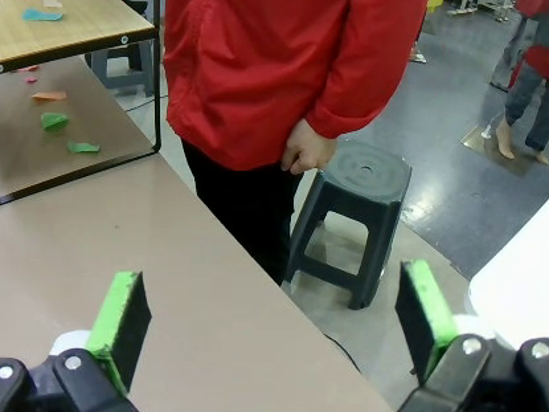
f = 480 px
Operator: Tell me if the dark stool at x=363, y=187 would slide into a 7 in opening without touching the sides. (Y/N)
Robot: N
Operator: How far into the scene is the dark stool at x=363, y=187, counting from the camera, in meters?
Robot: I'd say 1.265 m.
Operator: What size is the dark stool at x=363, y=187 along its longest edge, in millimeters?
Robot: Maybe 419 mm.
